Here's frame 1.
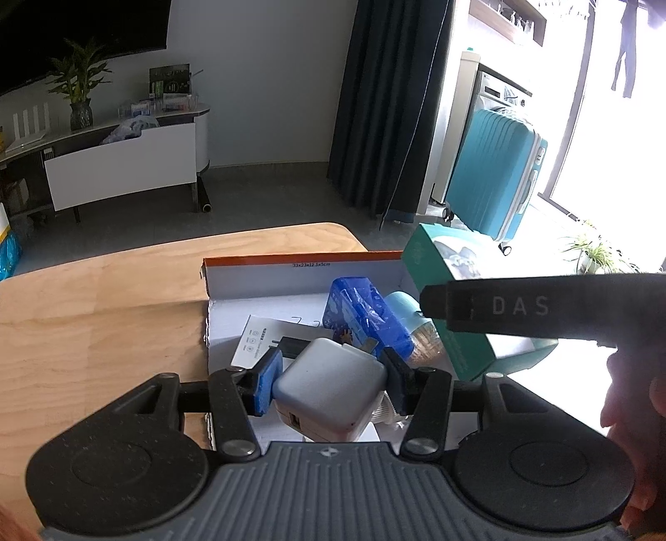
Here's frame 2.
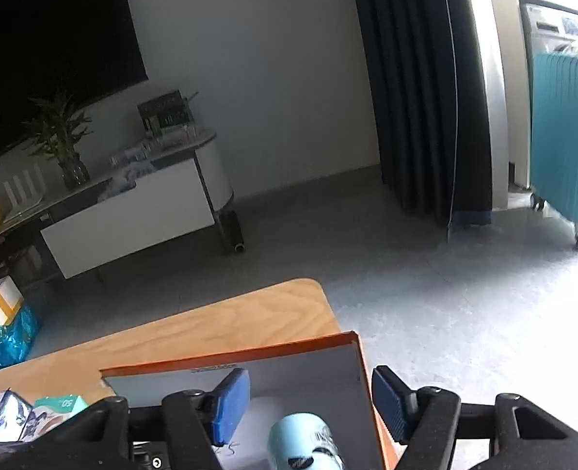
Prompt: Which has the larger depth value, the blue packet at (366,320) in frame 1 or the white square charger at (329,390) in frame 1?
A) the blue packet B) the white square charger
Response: A

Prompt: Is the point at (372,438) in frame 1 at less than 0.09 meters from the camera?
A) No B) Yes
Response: A

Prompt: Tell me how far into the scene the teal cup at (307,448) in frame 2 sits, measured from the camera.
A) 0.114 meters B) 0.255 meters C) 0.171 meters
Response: C

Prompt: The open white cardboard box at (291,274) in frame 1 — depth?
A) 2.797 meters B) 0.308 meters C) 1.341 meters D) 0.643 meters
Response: B

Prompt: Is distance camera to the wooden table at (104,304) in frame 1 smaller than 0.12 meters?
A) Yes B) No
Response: B

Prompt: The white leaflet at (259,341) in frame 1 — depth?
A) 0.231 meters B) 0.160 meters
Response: A

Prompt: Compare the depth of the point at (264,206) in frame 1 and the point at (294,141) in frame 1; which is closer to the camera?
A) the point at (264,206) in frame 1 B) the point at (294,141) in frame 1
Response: A

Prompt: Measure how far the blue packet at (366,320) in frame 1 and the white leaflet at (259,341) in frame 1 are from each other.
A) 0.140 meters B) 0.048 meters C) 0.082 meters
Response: C

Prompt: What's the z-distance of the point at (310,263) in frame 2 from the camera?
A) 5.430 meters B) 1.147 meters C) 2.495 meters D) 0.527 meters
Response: B

